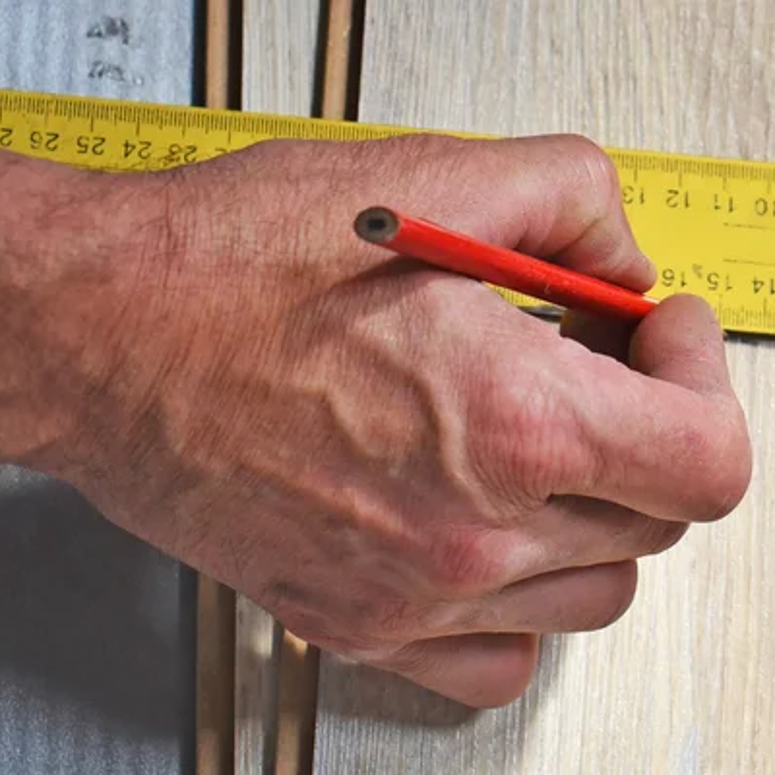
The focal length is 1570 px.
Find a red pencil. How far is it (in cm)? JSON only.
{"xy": [498, 266], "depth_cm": 30.5}
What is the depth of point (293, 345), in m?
0.306
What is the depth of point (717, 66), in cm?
40.9
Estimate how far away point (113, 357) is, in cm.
30.8
